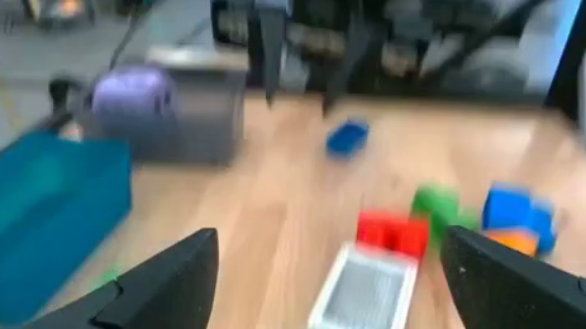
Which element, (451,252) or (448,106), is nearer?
(451,252)

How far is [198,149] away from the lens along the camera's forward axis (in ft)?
1.57

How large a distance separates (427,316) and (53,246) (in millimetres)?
301

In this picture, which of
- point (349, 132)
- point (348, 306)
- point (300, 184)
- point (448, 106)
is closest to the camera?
point (348, 306)

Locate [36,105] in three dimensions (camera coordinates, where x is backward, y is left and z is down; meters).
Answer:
(-2.593, 1.645, -0.376)

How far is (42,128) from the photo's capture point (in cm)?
54.6

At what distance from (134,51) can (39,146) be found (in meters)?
3.30

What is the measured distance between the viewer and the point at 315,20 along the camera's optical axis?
0.34m

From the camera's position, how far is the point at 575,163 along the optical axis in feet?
1.68

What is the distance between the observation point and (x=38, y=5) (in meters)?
3.96

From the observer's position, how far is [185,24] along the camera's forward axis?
158.89 inches

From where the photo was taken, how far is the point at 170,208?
1.427 feet

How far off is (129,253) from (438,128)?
0.44m

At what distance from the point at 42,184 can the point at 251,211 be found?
9.14 inches

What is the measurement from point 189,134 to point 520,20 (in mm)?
473

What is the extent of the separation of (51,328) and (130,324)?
0.035 ft

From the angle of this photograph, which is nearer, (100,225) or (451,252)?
(451,252)

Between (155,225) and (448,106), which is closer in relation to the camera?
(155,225)

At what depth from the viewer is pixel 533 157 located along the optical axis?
0.52 m

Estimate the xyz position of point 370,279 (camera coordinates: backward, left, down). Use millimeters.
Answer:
(-334, -63, 93)

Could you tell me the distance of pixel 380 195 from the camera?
45.5 centimetres

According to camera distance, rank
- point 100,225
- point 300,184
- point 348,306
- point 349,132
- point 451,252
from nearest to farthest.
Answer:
point 451,252, point 348,306, point 100,225, point 300,184, point 349,132

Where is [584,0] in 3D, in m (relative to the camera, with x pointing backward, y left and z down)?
(-0.543, -0.385, -0.217)
